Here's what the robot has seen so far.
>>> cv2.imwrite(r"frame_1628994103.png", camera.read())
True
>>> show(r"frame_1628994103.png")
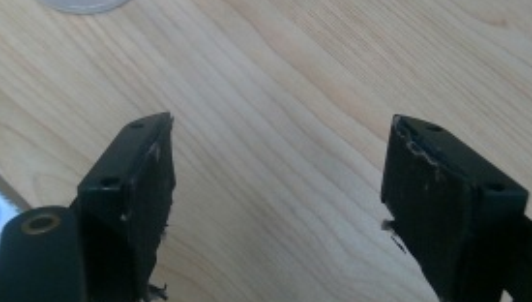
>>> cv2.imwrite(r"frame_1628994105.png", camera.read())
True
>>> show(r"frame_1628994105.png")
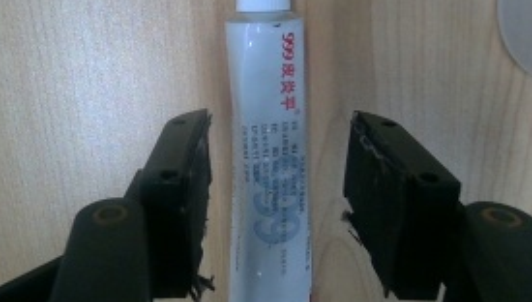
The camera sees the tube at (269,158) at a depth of twelve centimetres.
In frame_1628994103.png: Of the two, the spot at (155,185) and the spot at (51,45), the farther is the spot at (51,45).
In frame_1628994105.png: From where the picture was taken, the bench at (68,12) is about twelve centimetres away.
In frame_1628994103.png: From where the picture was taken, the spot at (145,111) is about seventeen centimetres away.
